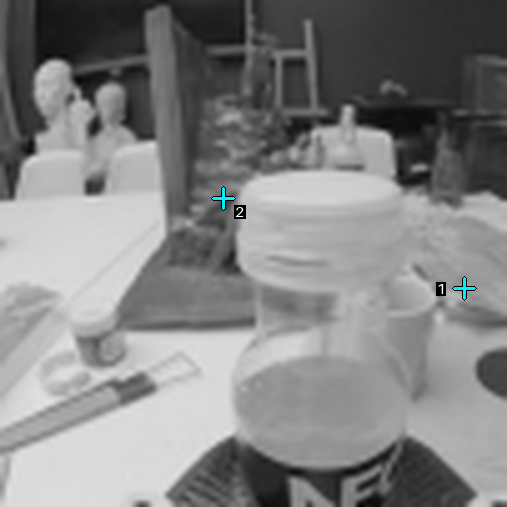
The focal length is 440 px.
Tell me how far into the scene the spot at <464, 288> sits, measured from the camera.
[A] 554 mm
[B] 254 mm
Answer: [A] 554 mm
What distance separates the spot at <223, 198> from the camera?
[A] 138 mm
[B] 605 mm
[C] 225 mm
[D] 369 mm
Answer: [B] 605 mm
